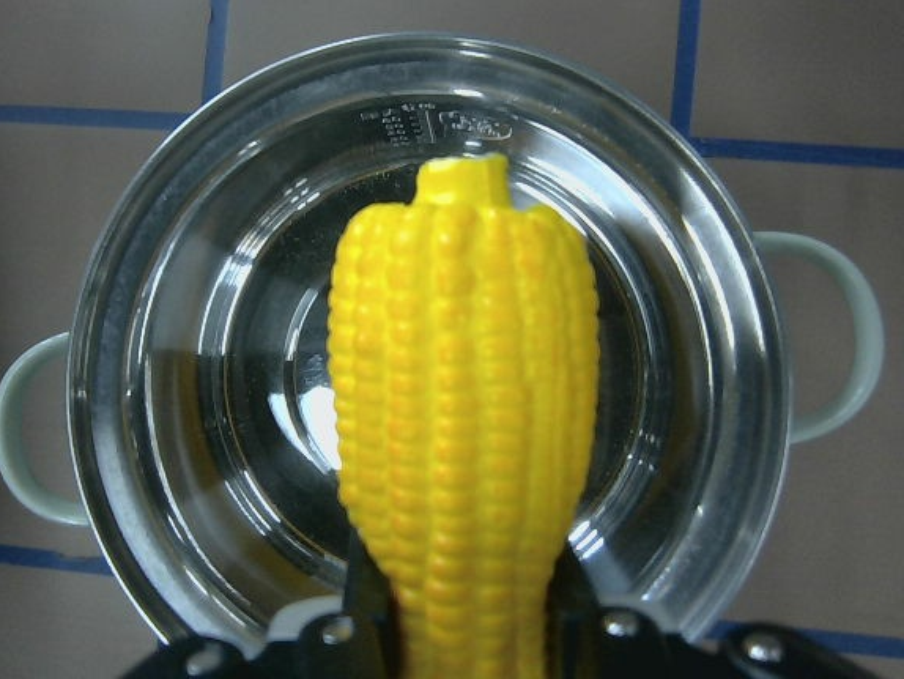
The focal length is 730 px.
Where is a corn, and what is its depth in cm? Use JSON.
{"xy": [465, 348], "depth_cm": 12.8}
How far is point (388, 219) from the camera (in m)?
0.137
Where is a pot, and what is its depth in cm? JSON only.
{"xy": [196, 344], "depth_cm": 30.2}
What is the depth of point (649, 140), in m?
0.241
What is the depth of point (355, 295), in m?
0.137
